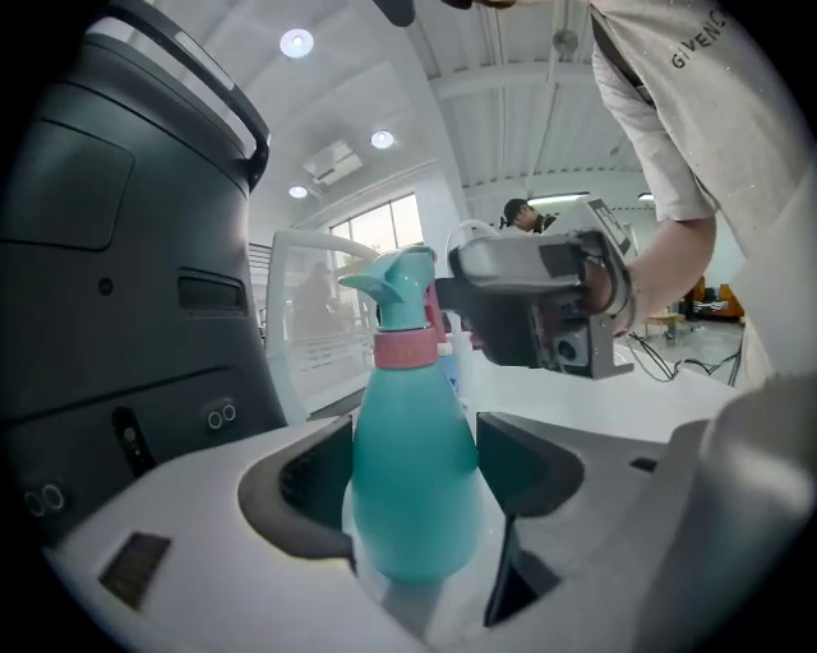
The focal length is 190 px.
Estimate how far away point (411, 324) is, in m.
0.08
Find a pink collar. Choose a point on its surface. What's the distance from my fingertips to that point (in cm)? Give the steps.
Where the fingertips would meet: at (424, 412), depth ≈ 11.0 cm
Pink collar: at (405, 348), depth ≈ 7.9 cm
Forward = object depth - fingertip depth = 7.9 - 11.0 = -3.1 cm
Right of the fingertips ≈ -1.0 cm
Down from the fingertips ≈ -4.3 cm
Straight-line distance = sqrt(forward^2 + right^2 + down^2) = sqrt((-3.1)^2 + (-1.0)^2 + (-4.3)^2) = 5.4 cm
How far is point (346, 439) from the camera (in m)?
0.08
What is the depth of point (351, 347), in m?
0.65
